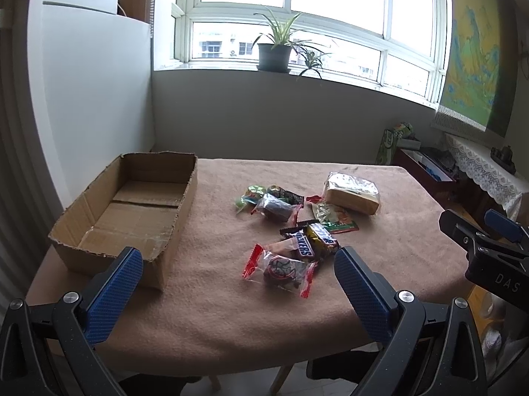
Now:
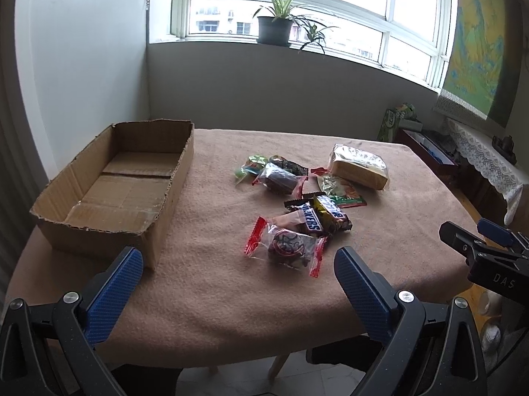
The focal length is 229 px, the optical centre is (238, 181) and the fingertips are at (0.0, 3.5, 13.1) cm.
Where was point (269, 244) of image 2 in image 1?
[264, 268]
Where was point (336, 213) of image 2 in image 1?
[327, 239]
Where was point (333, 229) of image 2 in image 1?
[324, 254]
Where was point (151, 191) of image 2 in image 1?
[158, 219]
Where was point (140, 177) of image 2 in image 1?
[148, 205]
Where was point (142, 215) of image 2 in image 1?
[151, 242]
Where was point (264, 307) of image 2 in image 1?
[259, 323]
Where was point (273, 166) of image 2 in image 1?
[270, 196]
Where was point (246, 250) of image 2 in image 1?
[244, 274]
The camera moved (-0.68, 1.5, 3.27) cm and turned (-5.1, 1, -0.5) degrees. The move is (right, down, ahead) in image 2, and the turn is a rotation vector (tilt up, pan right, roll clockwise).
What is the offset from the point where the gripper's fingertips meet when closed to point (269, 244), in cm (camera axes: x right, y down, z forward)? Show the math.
Same point in image 1: (264, 268)
Lens distortion: too large to triangulate
Depth by eye ≈ 24.7 cm
Right of the camera = (x − centre x) × depth / focal length = (269 − 238) × 24.7 / 229 = 3.3 cm
Down from the camera = (y − centre y) × depth / focal length = (244 − 181) × 24.7 / 229 = 6.8 cm
From the fingertips = (right, down, depth) − fingertips = (3.3, 6.8, 24.7) − (0.0, 3.5, 13.1) = (3.3, 3.3, 11.6) cm
Is that point where the fingertips would close? no
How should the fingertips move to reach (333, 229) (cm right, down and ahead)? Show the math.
Same point in image 1: (324, 254)
Lens distortion: small
Without the rotation = (324, 254) rotated by (5.1, -1, 0.5) degrees = (317, 232)
Shift in x = 317 − 333 = -16 px
Pixels from centre = 317 − 238 = 79 px
Depth = (focal length × move right − pixels from centre × move ahead) / shift = (229 × (-0.68) − 79 × 3.27) / (-16) = (-155.72 − 258.33) / (-16) = -414.05 / (-16) = 25.9 cm
Right of the camera ≈ 11.5 cm
Down from the camera ≈ 5.8 cm
From the fingertips = (right, down, depth) − fingertips = (11.5, 5.8, 25.9) − (0.0, 3.5, 13.1) = (11.5, 2.3, 12.8) cm
Is that point where the fingertips would close? no
